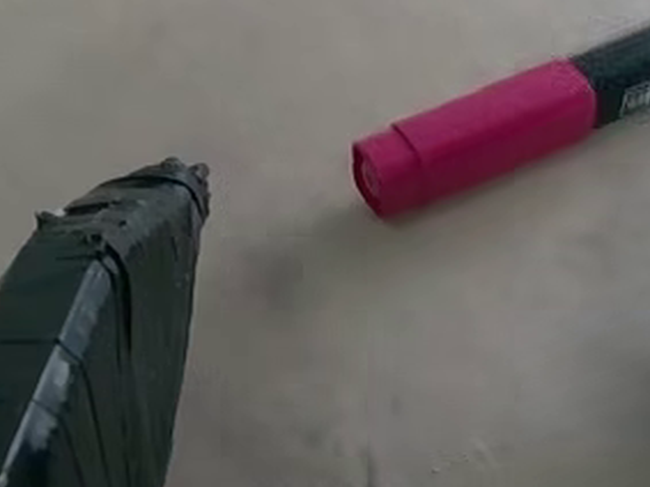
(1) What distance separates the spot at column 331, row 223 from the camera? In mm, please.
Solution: 122 mm
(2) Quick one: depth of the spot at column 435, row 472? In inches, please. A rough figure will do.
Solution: 4 in
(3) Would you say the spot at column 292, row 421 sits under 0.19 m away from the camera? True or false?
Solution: true
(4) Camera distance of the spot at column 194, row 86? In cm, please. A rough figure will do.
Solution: 14 cm
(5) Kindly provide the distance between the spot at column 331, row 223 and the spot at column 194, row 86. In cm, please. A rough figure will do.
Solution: 3 cm
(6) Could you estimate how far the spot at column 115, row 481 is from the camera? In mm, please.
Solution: 75 mm
